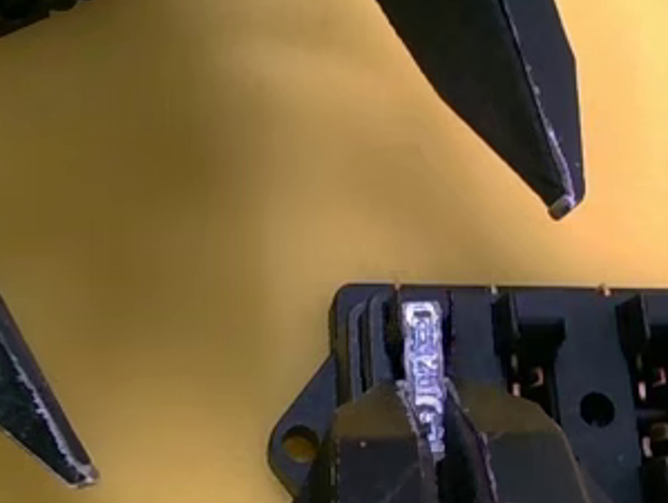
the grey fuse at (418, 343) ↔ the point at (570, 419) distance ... 3.4 cm
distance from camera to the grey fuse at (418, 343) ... 10.7 cm
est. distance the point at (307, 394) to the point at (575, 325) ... 4.2 cm
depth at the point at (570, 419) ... 12.7 cm
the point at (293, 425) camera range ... 13.1 cm
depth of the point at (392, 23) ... 15.9 cm
